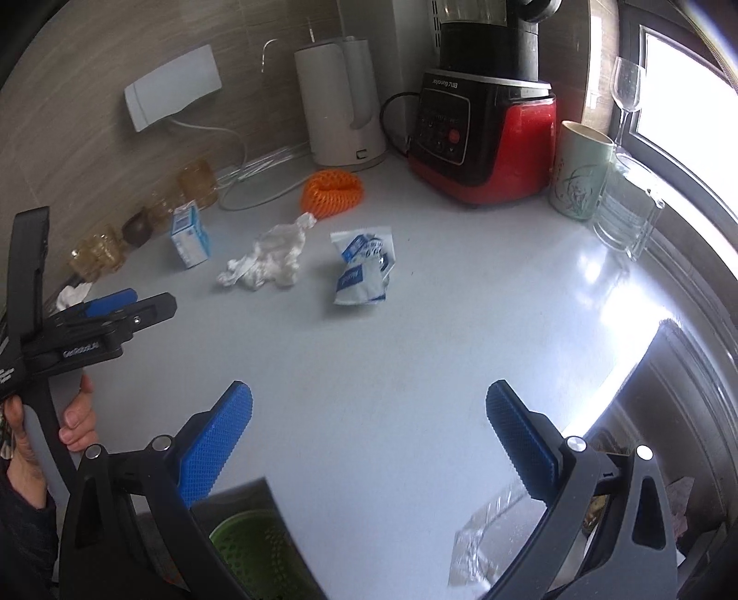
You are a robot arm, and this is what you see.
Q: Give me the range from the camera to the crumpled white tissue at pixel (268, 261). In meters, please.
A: 0.328 meters
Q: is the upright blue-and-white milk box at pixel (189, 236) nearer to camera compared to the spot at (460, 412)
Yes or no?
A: no
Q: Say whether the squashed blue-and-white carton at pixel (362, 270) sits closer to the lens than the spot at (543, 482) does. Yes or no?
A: no
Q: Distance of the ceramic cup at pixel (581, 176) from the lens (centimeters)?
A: 28.0 centimeters
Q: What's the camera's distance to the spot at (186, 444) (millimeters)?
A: 65 millimeters
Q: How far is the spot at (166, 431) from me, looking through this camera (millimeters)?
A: 217 millimeters
